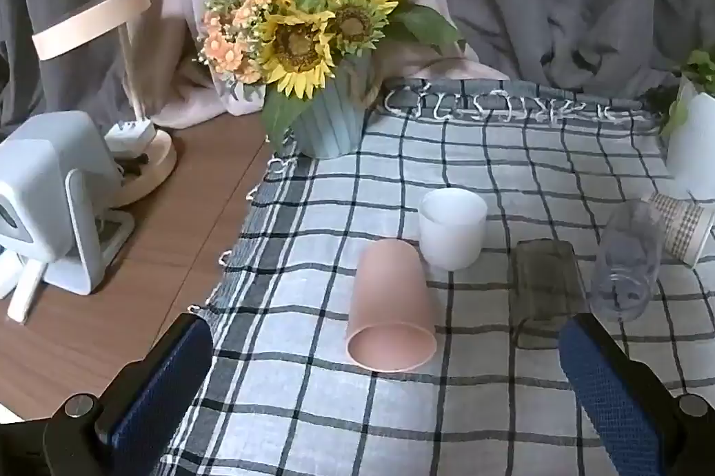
Which word wrongly describes where the smoky grey tumbler is relative to the pink cup at (389, 308), left or right? Left.
If you trim the photo inward from its right edge, which gets cut off first, the smoky grey tumbler or the patterned paper cup at (684, 225)? The patterned paper cup.
If image x increased to the left instead, would the x of the white cup at (453, 229) minus the x of the patterned paper cup at (684, 225) be positive or negative? Positive.
